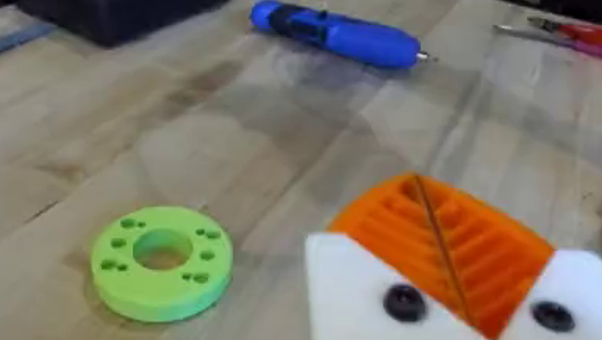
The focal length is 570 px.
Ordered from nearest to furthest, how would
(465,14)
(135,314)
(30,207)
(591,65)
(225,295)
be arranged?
(135,314) < (225,295) < (30,207) < (591,65) < (465,14)

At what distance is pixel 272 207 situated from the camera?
1.451 feet

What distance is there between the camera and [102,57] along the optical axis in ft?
1.989

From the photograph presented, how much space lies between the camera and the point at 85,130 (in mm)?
493

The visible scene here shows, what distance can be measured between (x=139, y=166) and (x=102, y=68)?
0.180 meters

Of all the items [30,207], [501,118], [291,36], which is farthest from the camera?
[291,36]

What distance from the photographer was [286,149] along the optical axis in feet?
1.666

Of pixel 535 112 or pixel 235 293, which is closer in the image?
pixel 235 293

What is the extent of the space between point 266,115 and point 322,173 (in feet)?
0.327

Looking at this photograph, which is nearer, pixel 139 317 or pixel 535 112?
pixel 139 317

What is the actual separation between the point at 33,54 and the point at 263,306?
40.7 centimetres

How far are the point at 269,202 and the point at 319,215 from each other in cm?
4.0

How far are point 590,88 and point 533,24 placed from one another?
0.176 metres

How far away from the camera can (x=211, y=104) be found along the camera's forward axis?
555mm

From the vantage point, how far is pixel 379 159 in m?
0.512

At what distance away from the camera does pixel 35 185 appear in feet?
1.406

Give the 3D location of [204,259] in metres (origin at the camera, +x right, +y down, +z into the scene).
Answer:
(-0.064, 0.058, 0.371)

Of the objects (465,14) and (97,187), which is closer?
(97,187)

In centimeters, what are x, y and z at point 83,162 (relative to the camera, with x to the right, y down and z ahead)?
(-17.8, -0.6, 45.9)

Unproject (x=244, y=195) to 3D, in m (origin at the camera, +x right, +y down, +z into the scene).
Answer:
(-0.045, 0.020, 0.449)

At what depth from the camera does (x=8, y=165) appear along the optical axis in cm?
44.4

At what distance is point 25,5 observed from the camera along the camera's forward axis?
65.4 cm

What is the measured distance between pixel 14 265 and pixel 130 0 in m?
0.350
